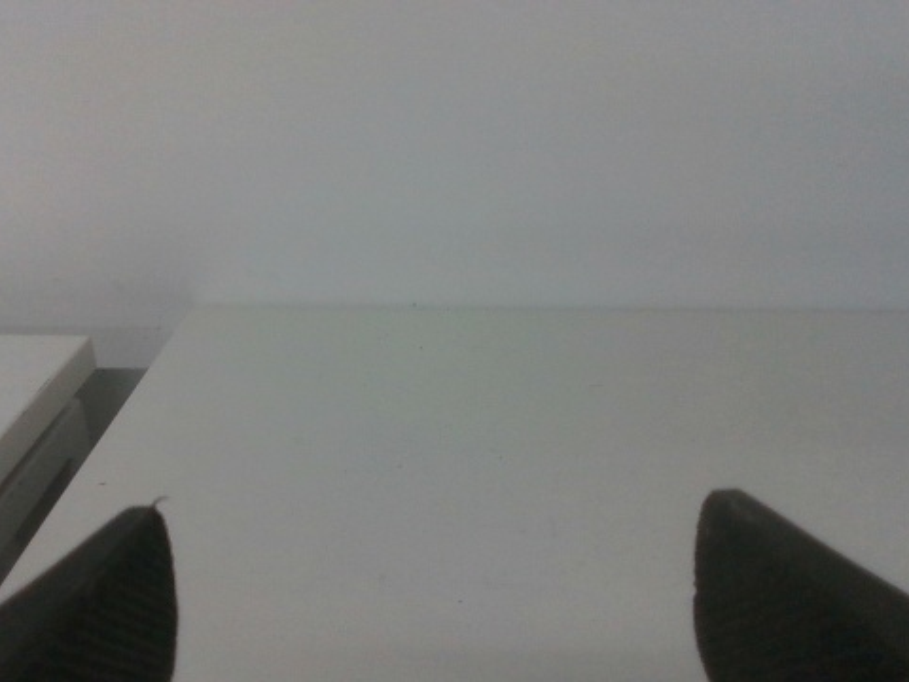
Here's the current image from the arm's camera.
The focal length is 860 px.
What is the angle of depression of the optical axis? about 27 deg
